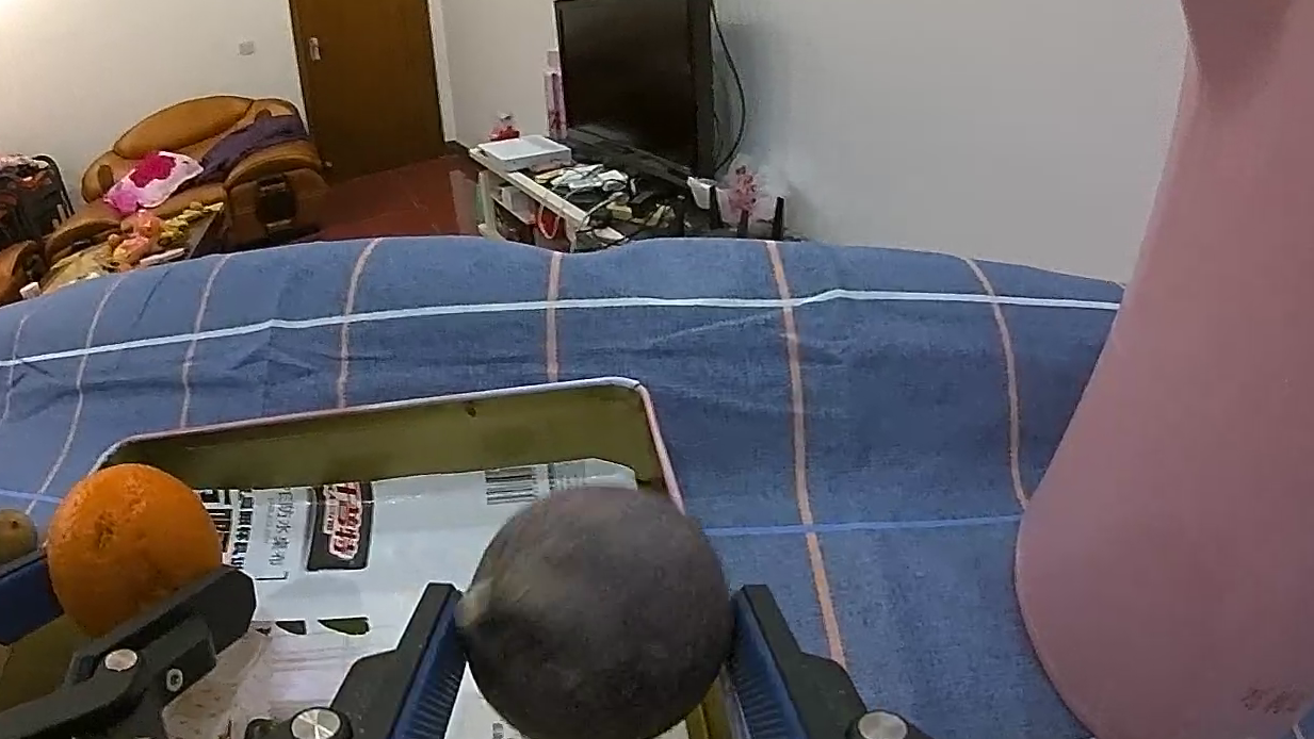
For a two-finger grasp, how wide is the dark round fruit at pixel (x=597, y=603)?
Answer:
About 4cm across.
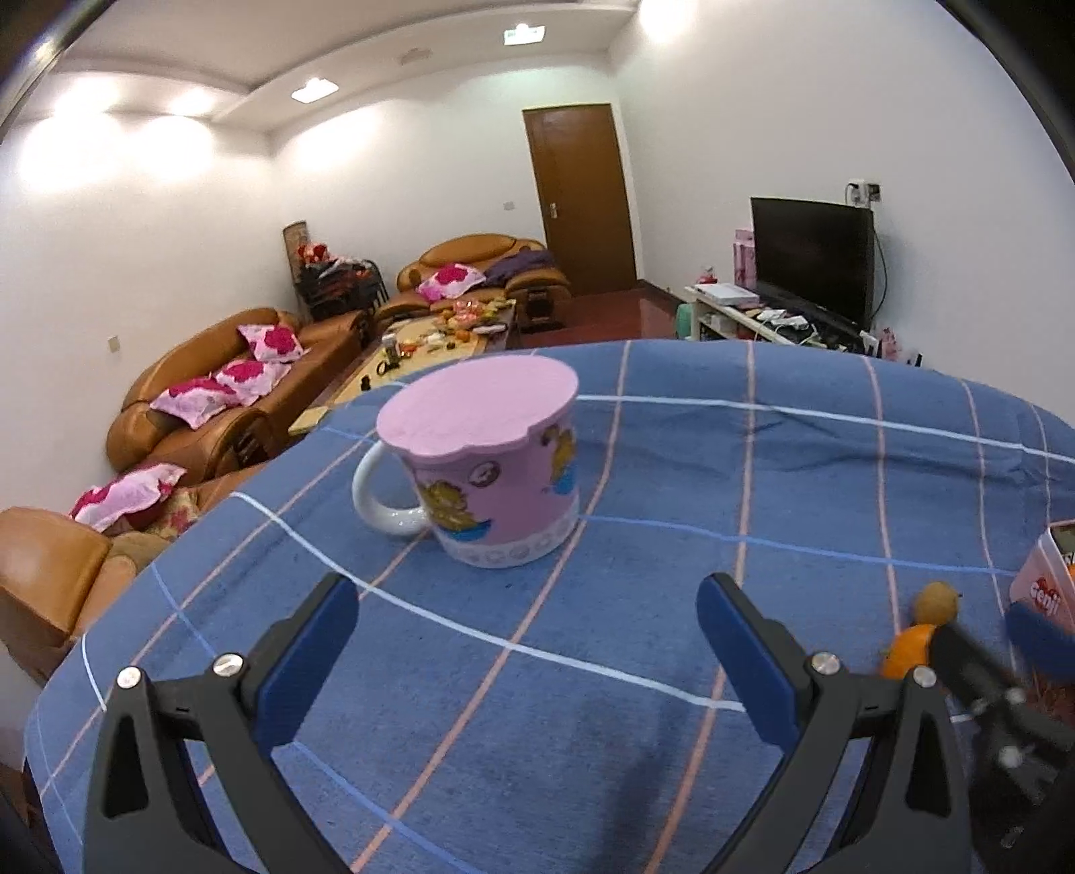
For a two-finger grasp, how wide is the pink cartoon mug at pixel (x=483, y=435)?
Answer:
About 11cm across.
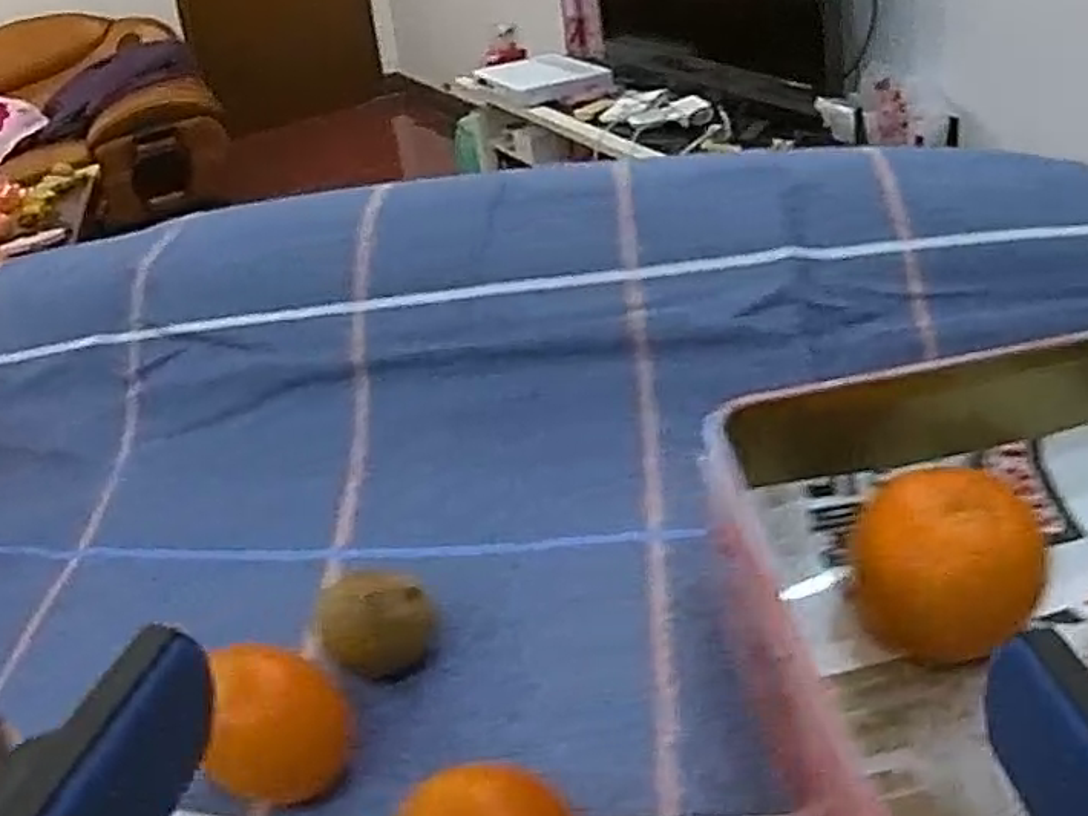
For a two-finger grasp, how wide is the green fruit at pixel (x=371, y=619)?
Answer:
About 3cm across.
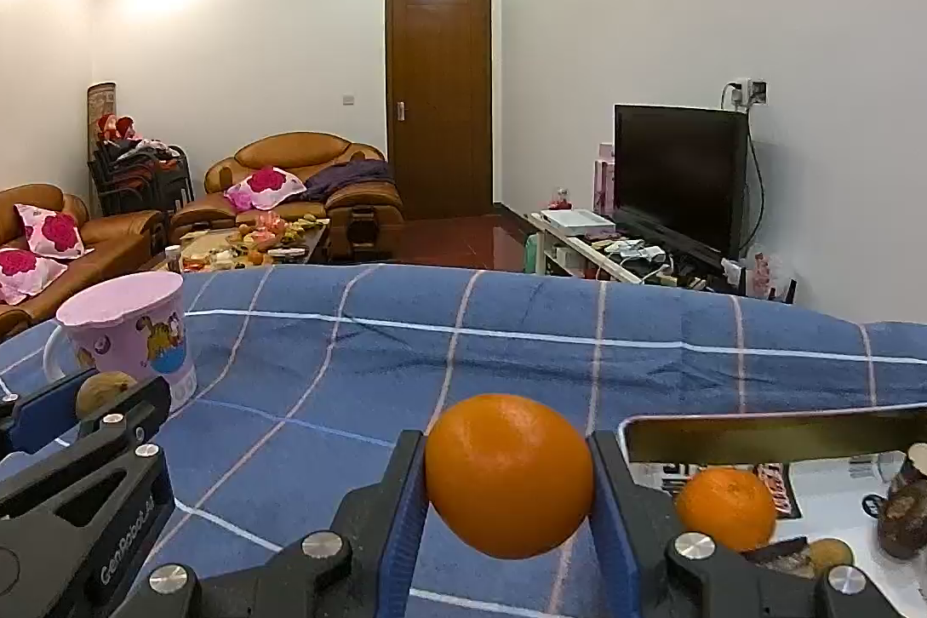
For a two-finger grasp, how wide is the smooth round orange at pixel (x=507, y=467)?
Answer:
About 4cm across.
